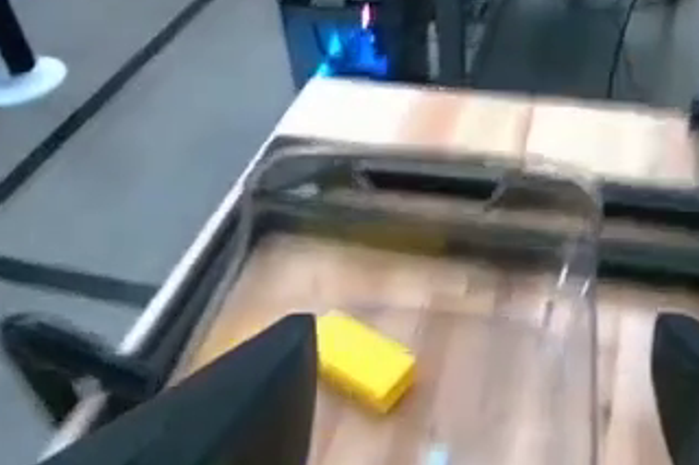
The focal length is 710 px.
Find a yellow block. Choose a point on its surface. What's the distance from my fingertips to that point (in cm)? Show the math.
Where the fingertips would meet: at (492, 350), depth ≈ 11.0 cm
Yellow block: at (365, 361), depth ≈ 36.3 cm
Forward = object depth - fingertip depth = 36.3 - 11.0 = 25.3 cm
Right of the fingertips ≈ -4.1 cm
Down from the fingertips ≈ 5.0 cm
Straight-line distance = √(forward² + right² + down²) = √(25.3² + (-4.1)² + 5.0²) = 26.1 cm
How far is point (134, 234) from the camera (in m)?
1.75
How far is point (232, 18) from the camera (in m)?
2.62
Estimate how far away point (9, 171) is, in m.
1.97
